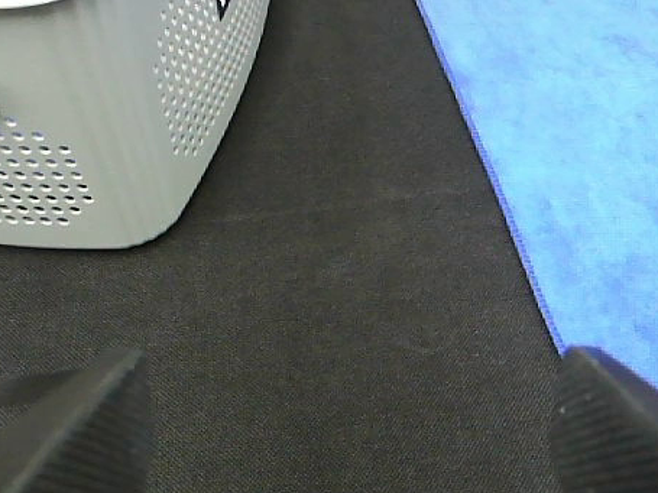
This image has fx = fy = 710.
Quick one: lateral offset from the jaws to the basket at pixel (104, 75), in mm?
115 millimetres to the left
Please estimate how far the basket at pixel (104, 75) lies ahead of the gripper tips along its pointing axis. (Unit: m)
approximately 0.245 metres
